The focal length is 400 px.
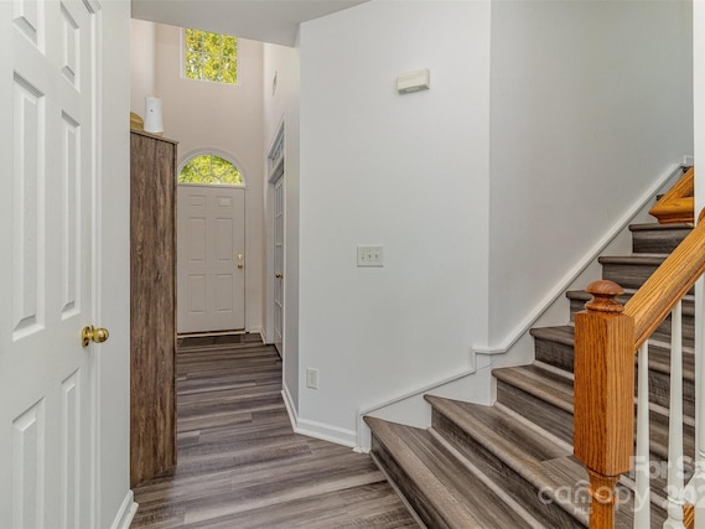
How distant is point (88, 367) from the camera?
138cm

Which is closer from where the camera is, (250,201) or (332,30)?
(332,30)

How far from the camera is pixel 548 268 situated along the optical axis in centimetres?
225

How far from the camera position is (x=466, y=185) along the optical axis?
2115 mm

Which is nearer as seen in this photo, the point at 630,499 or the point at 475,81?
the point at 630,499

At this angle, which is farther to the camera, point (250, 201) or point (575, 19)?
point (250, 201)

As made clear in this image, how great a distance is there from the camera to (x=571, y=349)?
1941 mm

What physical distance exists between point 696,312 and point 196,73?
5926 mm

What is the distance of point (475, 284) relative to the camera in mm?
2108

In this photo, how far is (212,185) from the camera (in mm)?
5348

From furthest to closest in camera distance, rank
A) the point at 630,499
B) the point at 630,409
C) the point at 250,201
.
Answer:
the point at 250,201 > the point at 630,499 > the point at 630,409

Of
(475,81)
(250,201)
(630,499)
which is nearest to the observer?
(630,499)

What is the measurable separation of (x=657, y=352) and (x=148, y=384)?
2.36 meters

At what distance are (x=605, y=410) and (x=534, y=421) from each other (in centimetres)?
116

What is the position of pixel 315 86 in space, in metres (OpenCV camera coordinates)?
(-0.23, -1.10, 2.48)

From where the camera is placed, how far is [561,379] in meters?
1.94

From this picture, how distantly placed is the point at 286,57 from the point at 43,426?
2930 mm

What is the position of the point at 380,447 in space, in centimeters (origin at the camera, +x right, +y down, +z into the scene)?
(15, 99, 216)

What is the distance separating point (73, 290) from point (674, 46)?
3500 millimetres

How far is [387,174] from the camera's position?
2313mm

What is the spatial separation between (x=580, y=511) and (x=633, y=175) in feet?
6.80

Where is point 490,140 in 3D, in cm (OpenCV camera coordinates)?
(71, -64, 206)

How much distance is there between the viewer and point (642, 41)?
2.45 meters
